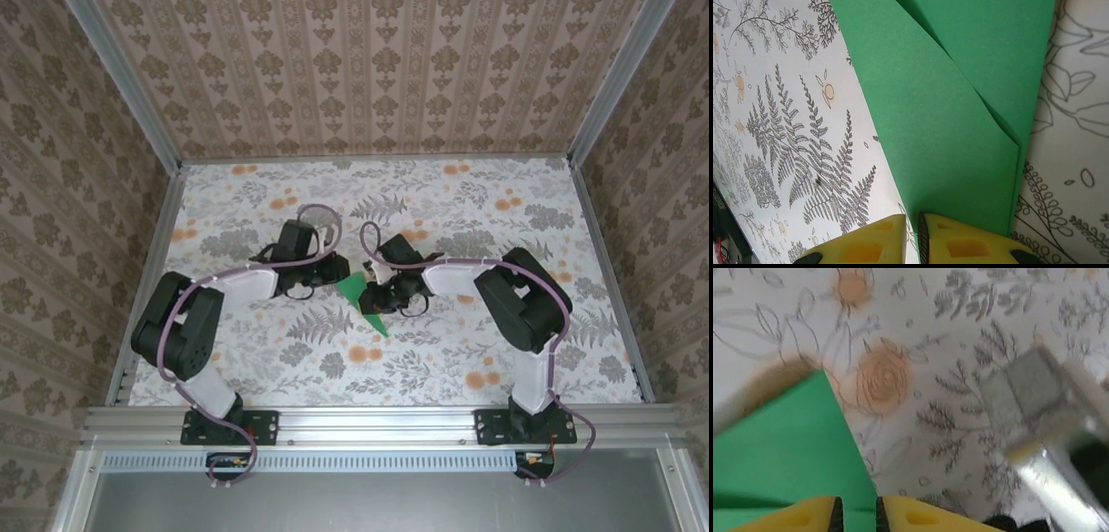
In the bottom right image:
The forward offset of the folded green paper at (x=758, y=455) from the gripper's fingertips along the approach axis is 4 centimeters.
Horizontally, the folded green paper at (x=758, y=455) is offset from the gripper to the left.
